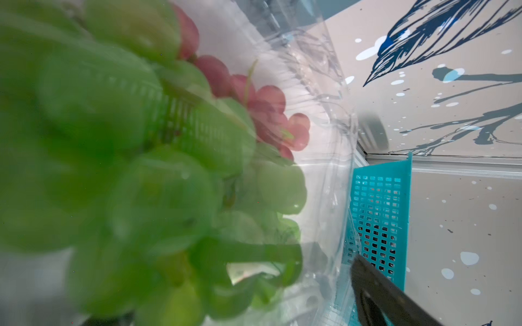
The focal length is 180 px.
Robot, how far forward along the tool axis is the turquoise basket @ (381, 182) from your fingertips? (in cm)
approx. 23.4 centimetres
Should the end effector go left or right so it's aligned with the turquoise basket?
right
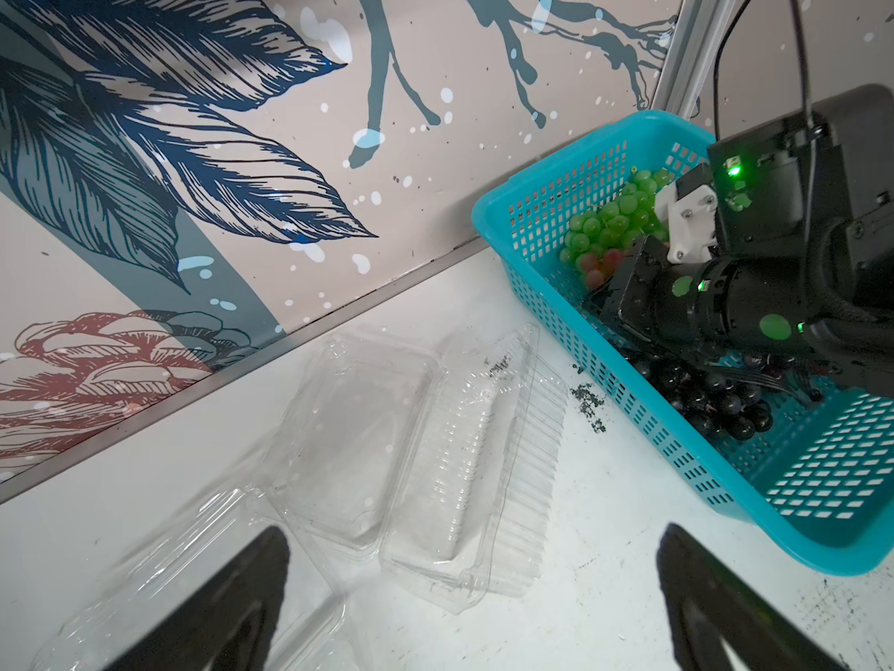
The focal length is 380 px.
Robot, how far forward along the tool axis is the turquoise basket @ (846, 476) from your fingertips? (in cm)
approx. 12.0 centimetres
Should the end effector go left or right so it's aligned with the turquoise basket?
right
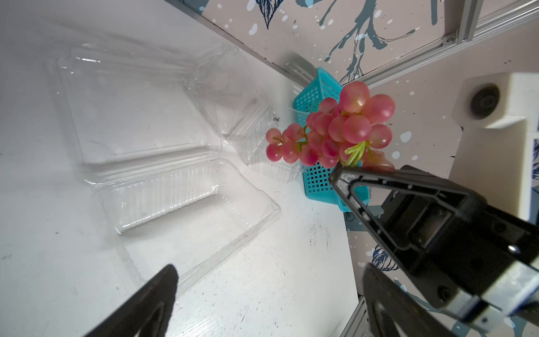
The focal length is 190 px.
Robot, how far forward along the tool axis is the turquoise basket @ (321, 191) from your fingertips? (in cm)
approx. 33.5 centimetres
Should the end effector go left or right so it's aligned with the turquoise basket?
right
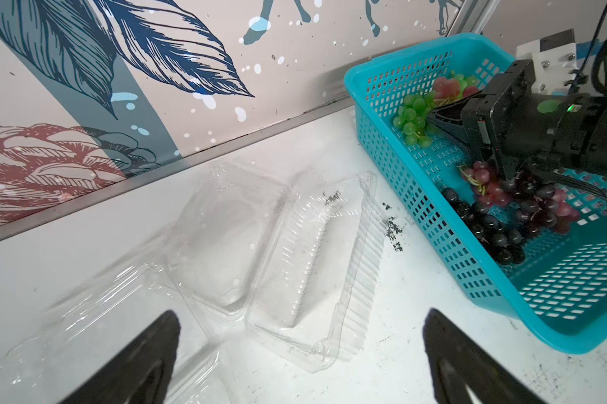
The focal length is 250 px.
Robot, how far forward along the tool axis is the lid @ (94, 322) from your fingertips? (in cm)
approx. 12.2 centimetres
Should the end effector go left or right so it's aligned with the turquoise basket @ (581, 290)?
right
